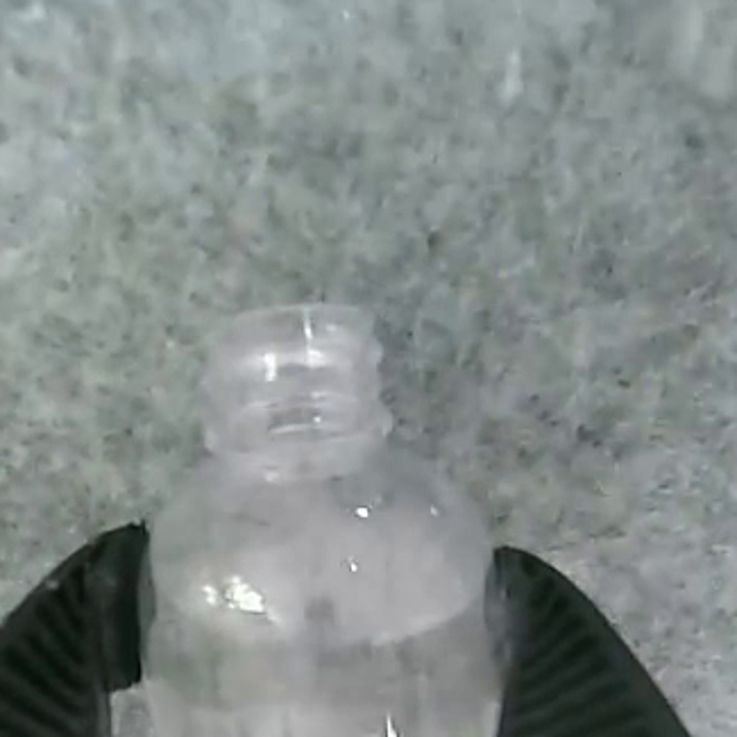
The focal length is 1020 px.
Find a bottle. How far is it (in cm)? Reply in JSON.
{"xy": [307, 531], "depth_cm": 12.0}
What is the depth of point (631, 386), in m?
0.136
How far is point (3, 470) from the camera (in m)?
0.132
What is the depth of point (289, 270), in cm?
12.8
